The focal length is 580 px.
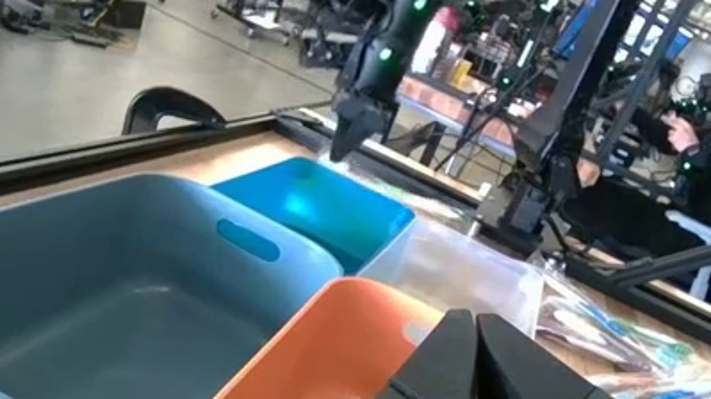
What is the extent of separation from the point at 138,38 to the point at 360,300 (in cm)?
471.8

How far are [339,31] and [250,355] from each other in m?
0.348

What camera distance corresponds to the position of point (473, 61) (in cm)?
212.9

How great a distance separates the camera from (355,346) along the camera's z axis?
35.5 centimetres

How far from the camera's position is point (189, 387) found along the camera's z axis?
334 mm

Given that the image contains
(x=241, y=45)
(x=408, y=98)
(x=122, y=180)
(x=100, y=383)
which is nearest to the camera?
(x=100, y=383)

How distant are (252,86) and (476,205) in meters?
3.937

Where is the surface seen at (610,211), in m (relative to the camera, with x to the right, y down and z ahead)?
(0.866, 0.037, 1.881)

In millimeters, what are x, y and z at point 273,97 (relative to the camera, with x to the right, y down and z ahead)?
(-599, -762, 4520)

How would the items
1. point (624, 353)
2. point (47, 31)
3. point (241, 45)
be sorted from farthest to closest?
1. point (241, 45)
2. point (47, 31)
3. point (624, 353)

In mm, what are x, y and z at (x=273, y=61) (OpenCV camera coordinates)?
(-714, -1228, 5414)

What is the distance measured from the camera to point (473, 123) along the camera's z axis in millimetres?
1822

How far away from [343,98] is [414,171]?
1.001 feet

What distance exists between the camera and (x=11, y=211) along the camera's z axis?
296 millimetres

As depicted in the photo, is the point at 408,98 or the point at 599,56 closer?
the point at 599,56

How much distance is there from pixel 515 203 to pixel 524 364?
70.0 centimetres

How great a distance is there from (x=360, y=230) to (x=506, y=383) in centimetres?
48.2

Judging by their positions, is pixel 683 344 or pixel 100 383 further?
pixel 683 344

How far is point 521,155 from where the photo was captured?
2.421 ft

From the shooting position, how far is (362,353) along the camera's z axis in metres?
0.357

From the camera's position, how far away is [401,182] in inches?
31.49

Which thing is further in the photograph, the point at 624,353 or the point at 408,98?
the point at 408,98

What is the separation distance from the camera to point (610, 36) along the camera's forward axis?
65.0cm
